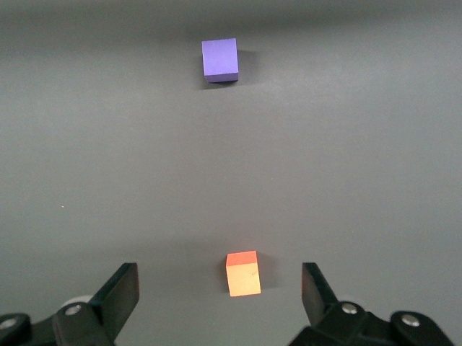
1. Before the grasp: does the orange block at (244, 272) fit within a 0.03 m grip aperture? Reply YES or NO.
NO
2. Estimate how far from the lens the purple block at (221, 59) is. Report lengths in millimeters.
498
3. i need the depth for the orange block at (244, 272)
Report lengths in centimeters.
53.7
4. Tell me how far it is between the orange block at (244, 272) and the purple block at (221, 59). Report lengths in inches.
15.7
